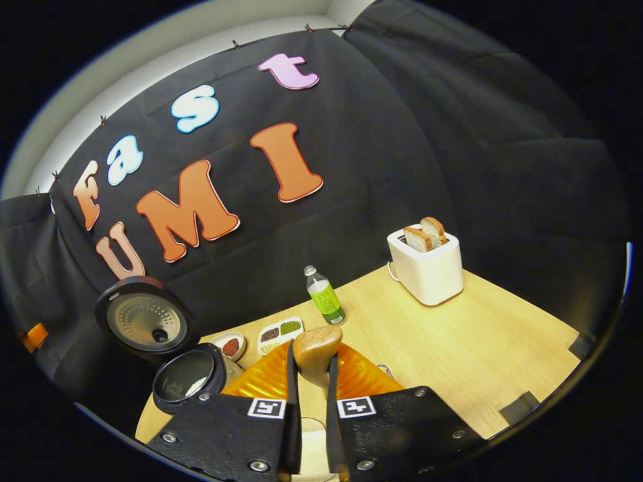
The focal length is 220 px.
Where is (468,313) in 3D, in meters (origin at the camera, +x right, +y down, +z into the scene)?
(0.346, 0.187, 0.386)

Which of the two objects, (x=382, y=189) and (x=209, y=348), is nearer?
(x=209, y=348)

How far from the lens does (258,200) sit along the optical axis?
0.704m

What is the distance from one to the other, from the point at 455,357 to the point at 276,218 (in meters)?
0.694

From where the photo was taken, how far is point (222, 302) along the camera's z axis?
77.6cm

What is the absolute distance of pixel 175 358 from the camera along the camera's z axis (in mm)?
368

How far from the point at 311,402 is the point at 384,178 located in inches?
31.76

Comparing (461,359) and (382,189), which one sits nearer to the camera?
(461,359)

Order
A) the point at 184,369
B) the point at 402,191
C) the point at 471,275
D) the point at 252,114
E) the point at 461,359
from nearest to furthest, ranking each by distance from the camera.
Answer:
the point at 461,359
the point at 184,369
the point at 471,275
the point at 252,114
the point at 402,191

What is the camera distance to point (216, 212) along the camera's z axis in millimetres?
685

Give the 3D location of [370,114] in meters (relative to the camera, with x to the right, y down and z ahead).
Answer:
(0.196, -0.558, 0.681)

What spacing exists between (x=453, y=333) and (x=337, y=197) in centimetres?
59.8

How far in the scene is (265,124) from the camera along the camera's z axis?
640 millimetres

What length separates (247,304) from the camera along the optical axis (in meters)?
0.791

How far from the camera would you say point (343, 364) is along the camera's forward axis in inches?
4.08

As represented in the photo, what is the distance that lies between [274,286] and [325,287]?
0.315m

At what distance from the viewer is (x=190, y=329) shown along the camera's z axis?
398mm

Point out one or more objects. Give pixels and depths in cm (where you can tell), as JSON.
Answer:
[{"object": "rice cooker", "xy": [187, 380], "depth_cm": 34.9}, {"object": "green bottle", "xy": [325, 296], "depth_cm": 54.6}, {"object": "table", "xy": [480, 355]}, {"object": "white toaster", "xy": [428, 267], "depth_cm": 42.7}, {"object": "wooden spoon", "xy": [317, 347], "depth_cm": 10.7}]
